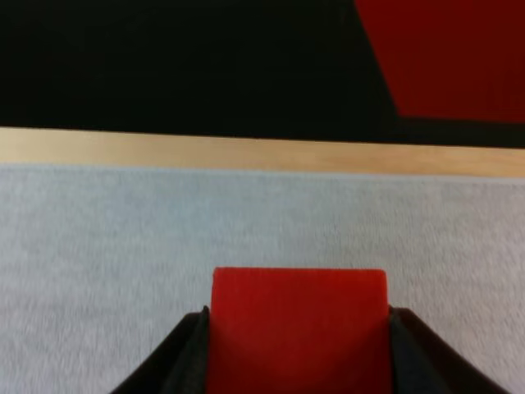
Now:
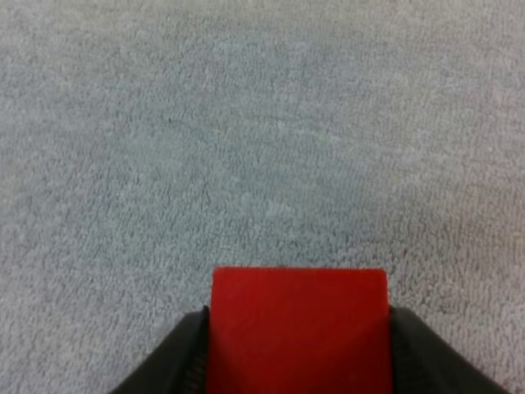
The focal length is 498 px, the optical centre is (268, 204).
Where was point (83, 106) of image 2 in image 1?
out of view
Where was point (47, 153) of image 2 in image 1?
out of view
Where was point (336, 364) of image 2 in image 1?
on the gripper
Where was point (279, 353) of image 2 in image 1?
moved
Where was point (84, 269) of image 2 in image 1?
out of view
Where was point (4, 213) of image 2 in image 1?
out of view
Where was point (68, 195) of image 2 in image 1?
out of view
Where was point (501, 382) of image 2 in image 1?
out of view
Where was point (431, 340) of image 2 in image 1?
on the gripper
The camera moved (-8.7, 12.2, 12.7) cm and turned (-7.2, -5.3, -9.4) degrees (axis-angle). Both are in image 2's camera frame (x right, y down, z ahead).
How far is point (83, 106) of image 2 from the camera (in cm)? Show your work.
In image 1: out of view, so can't triangulate
Depth ~ 27.8 cm
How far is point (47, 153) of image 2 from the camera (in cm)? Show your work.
In image 1: out of view, so can't triangulate
Depth ~ 26.7 cm
